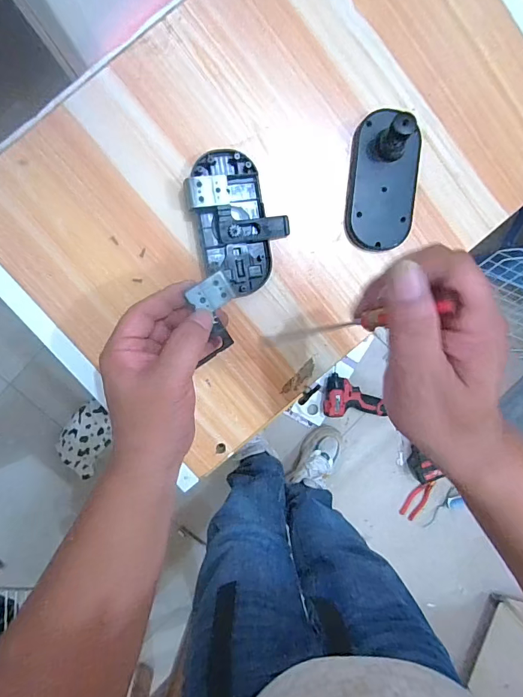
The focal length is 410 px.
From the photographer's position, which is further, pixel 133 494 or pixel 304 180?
pixel 304 180

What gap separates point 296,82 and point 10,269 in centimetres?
31.5

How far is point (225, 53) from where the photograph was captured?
14.32 inches

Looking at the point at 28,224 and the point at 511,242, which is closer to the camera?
the point at 28,224

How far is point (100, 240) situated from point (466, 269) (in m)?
0.31

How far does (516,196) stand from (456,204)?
0.06m

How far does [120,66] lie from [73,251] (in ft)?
0.55

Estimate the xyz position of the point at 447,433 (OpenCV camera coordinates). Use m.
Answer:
(0.104, 0.047, 0.230)

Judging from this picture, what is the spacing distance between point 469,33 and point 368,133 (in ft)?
0.45

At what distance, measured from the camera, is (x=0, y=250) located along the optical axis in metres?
0.37

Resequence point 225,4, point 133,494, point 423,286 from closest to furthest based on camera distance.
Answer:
point 423,286 < point 133,494 < point 225,4

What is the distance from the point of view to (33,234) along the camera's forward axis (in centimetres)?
36.6

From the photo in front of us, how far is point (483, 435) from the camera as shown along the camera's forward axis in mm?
238

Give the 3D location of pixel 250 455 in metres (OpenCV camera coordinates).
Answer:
(-0.027, 0.270, 1.035)

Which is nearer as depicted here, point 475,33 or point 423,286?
point 423,286

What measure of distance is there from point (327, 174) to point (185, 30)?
0.18 metres

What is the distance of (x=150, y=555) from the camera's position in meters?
0.30

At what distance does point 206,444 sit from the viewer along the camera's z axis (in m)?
0.41

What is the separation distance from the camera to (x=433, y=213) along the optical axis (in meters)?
0.40

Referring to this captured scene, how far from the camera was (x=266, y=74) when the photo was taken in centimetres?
37.0

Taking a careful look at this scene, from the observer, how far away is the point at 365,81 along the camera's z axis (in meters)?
0.38

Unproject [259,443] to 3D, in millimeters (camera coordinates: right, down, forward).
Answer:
(-5, 246, 1069)

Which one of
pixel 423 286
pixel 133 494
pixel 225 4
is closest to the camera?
pixel 423 286
